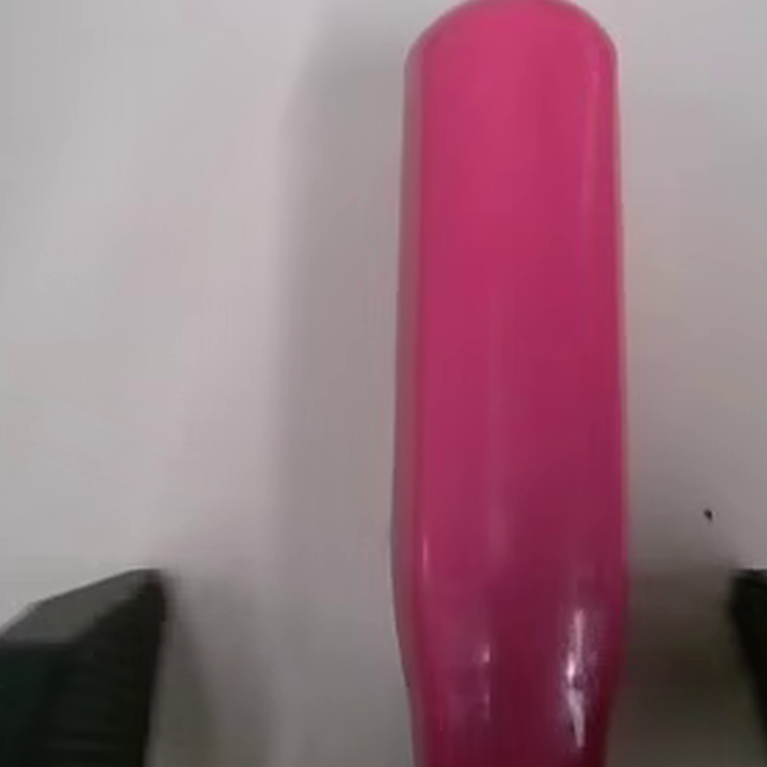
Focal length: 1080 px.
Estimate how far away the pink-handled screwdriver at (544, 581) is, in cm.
9.2
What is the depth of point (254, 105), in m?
0.11
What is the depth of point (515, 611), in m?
0.09
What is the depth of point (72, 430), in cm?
10.5
